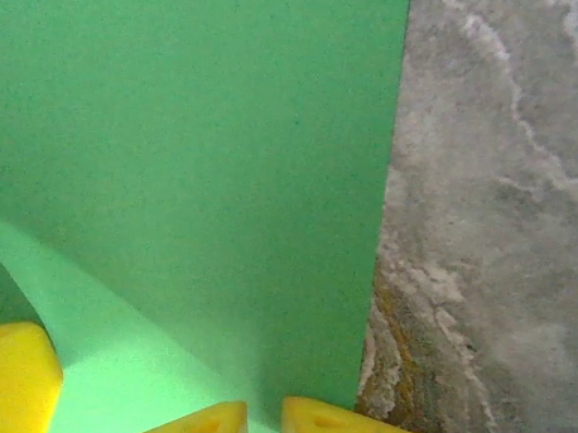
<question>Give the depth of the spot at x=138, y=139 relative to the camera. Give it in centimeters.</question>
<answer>9 cm</answer>
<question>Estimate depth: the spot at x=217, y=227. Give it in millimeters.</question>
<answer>85 mm</answer>
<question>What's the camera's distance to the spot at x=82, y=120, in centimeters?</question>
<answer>10 cm</answer>
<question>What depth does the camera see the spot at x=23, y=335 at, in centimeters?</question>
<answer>10 cm</answer>
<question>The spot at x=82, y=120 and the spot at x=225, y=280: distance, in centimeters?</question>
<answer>4 cm</answer>
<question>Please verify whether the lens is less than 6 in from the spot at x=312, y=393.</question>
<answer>Yes</answer>
